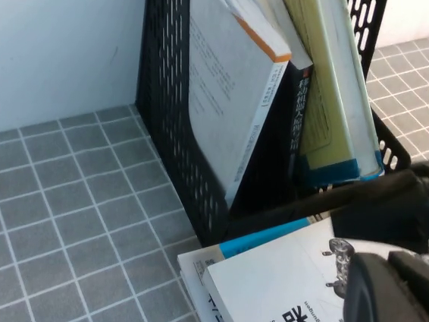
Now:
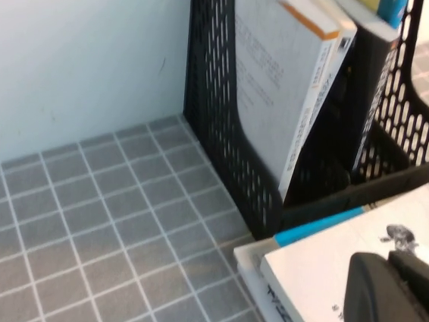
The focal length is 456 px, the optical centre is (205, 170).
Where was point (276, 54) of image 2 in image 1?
[228, 65]
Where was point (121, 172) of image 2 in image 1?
[65, 163]
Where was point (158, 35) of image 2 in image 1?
[110, 23]
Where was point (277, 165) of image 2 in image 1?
[225, 174]
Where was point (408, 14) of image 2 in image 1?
[367, 26]
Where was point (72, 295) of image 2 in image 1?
[5, 296]
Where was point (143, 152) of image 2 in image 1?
[90, 143]
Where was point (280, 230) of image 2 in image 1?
[225, 239]
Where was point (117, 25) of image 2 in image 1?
[67, 11]
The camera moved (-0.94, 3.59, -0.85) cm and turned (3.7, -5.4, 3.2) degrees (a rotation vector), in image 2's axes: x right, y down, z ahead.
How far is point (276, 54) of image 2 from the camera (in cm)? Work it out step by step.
In image 1: (228, 65)
Lens distortion: small
Without the rotation = (228, 65) rotated by (-3.7, 5.4, -3.2) degrees = (266, 93)
Disparity in y = 93 - 54 = 39 px
Pixels from centre = 93 - 170 = -77 px
Depth = (focal length · move down - pixels from centre · move ahead) / disparity = (456 · 3.59 - (-77) · (-0.85)) / 39 = (1637.04 - 65.45) / 39 = 1571.59 / 39 = 40.3 cm
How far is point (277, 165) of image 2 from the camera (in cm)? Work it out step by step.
In image 1: (225, 174)
Lens distortion: small
Without the rotation = (225, 174) rotated by (-3.7, 5.4, -3.2) degrees = (269, 201)
Disparity in y = 201 - 165 = 36 px
Pixels from centre = 201 - 170 = 31 px
Depth = (focal length · move down - pixels from centre · move ahead) / disparity = (456 · 3.59 - 31 · (-0.85)) / 36 = (1637.04 - (-26.35)) / 36 = 1663.39 / 36 = 46.2 cm
